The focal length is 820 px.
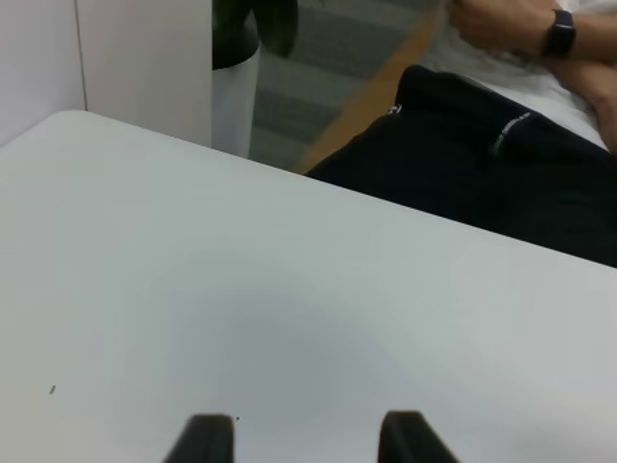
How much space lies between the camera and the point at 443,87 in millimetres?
1193

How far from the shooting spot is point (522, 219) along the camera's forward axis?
1014 mm

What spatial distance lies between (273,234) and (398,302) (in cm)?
12.7

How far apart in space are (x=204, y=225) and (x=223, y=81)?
2.778 feet

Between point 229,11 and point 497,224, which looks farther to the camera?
point 229,11

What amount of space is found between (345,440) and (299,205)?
272 millimetres

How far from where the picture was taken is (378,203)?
2.524ft

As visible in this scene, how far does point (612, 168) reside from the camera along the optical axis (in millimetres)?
1097

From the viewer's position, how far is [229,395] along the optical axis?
0.554 metres

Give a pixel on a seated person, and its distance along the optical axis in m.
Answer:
(547, 94), 1.163 m

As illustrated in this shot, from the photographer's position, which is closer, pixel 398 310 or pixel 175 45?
pixel 398 310

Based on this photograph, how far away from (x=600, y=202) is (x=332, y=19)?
79.89 inches

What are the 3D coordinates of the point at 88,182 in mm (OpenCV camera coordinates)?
(-198, -45, 738)

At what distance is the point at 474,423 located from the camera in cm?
56.4

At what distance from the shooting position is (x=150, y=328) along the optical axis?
59.7 centimetres

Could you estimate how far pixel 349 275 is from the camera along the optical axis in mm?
678

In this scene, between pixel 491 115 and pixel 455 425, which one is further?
pixel 491 115

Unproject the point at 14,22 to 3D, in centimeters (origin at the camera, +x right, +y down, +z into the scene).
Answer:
(-26.0, -18.5, 73.2)
